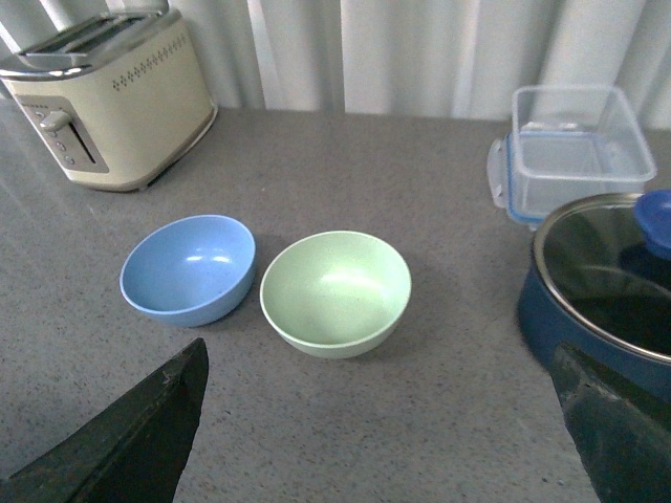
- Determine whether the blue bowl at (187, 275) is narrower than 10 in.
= yep
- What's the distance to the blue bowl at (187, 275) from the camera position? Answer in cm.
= 45.2
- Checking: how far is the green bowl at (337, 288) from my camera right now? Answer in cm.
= 42.4
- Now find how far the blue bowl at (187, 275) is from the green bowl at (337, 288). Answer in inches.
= 6.5
